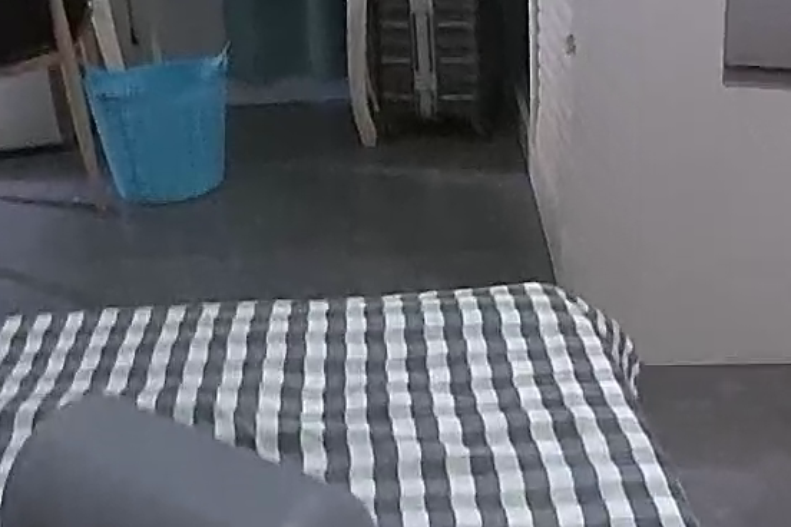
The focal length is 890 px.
Taking min over x of the image's centre point and the blue basket @ (161,116), which would be picked, the object or the centre? Return JSON.
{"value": "the object"}
Which way should the camera pan to push the blue basket @ (161,116) further from the centre of the view, left or right? Return JSON.
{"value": "right"}
